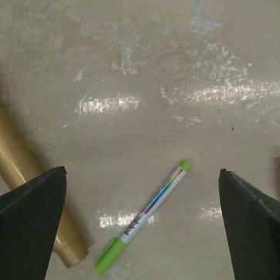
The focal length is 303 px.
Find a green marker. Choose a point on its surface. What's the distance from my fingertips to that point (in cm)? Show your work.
Where the fingertips would meet: pixel (142, 173), depth ≈ 14.8 cm
Green marker: pixel (142, 218), depth ≈ 29.5 cm
Forward = object depth - fingertip depth = 29.5 - 14.8 = 14.7 cm
Right of the fingertips ≈ -0.8 cm
Down from the fingertips ≈ 6.8 cm
Distance = sqrt(forward^2 + right^2 + down^2) = sqrt(14.7^2 + (-0.8)^2 + 6.8^2) = 16.2 cm
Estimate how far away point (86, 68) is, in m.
0.304
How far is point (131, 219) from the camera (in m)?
0.303
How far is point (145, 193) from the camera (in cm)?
30.1
